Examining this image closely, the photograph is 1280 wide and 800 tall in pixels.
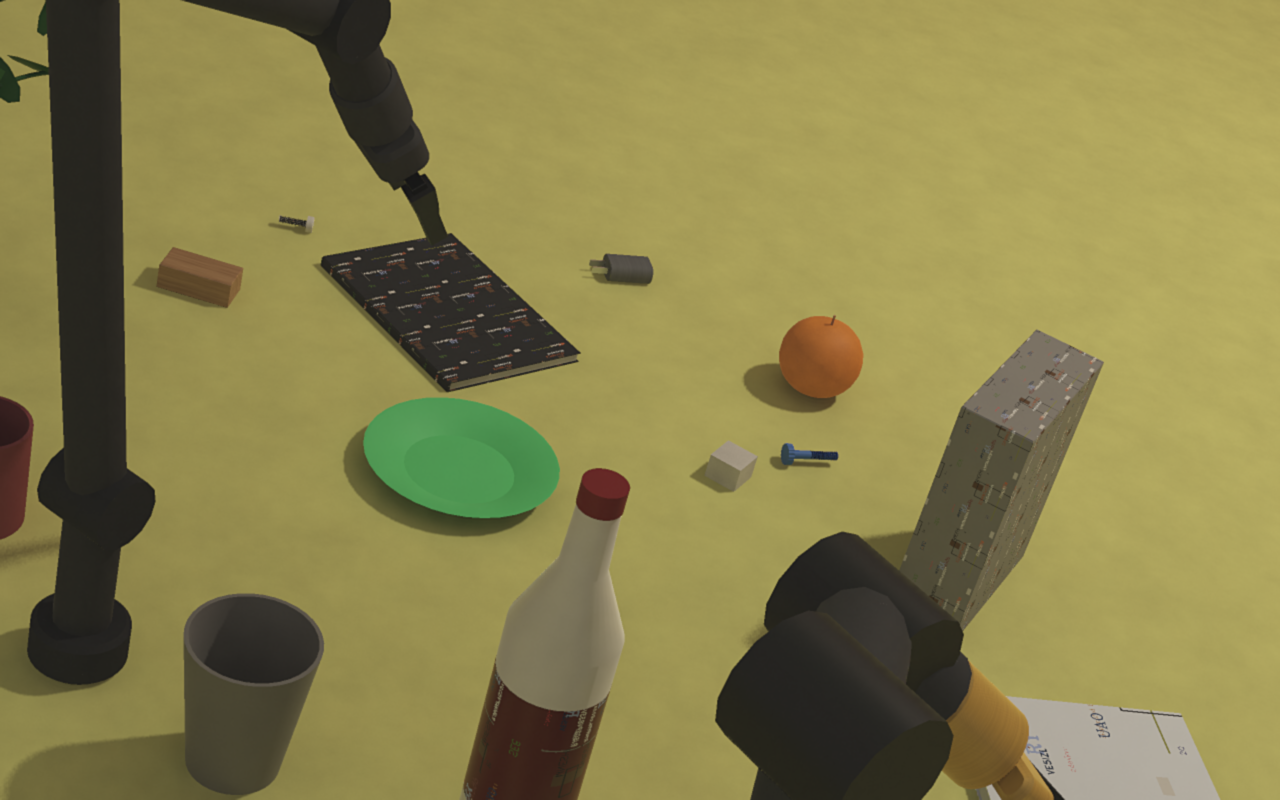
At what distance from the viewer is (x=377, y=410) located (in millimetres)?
1864

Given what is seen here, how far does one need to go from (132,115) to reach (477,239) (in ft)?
1.21

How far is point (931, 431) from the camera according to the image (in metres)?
2.04

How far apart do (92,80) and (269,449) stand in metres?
0.59

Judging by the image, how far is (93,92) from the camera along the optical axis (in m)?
1.24

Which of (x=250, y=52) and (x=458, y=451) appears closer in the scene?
(x=458, y=451)

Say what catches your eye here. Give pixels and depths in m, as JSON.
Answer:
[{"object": "block", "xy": [731, 466], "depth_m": 1.877}, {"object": "charger", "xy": [624, 268], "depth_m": 2.121}]

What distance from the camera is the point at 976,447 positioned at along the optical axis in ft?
5.55

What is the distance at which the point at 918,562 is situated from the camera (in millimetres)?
1761

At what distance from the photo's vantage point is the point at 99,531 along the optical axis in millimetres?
1435

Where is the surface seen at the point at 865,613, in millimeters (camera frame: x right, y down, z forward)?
(129, 122, 1262)

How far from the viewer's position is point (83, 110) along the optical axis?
124.2cm

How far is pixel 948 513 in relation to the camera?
172.9cm

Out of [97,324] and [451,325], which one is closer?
[97,324]

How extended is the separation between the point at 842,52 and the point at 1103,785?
1.28m

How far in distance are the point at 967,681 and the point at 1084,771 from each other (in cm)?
34.1

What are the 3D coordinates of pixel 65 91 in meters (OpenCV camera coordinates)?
(-0.321, -0.172, 1.235)

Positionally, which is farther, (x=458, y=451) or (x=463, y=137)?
(x=463, y=137)
